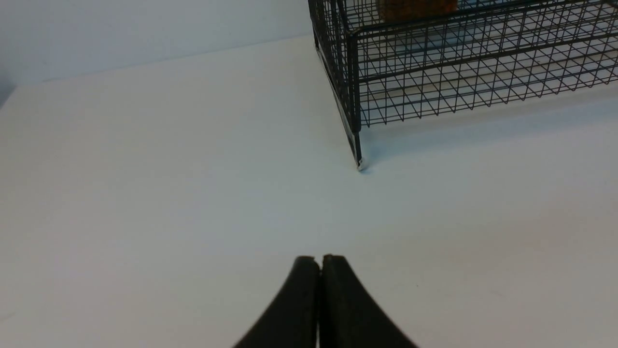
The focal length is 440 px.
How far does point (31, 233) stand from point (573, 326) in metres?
0.38

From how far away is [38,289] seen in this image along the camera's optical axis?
0.30 meters

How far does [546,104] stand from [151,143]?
14.55 inches

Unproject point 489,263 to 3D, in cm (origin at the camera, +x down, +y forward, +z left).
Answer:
(5.4, 28.0, -11.4)

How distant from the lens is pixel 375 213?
32.2 centimetres

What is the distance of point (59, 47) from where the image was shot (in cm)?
52.3

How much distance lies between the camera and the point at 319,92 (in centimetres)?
45.5

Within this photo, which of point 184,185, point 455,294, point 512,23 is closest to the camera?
point 455,294

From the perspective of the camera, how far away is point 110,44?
531 millimetres

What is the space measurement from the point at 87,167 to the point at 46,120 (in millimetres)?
119

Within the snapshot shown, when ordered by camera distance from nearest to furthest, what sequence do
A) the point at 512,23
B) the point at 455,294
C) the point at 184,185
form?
the point at 455,294
the point at 184,185
the point at 512,23

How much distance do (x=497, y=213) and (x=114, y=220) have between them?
0.29m

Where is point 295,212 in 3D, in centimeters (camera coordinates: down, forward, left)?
(2.5, 33.1, 1.2)

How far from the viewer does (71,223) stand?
350mm

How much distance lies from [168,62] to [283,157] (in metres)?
0.26

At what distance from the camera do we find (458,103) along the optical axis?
0.41m

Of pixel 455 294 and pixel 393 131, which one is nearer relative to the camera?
pixel 455 294

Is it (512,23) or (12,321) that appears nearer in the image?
(12,321)

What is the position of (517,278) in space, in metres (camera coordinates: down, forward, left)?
(0.061, 0.270, -0.127)

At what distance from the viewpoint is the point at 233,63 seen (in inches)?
20.71

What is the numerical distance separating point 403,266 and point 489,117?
184 mm

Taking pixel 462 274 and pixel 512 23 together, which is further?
pixel 512 23

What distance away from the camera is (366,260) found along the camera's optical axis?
29.2 centimetres
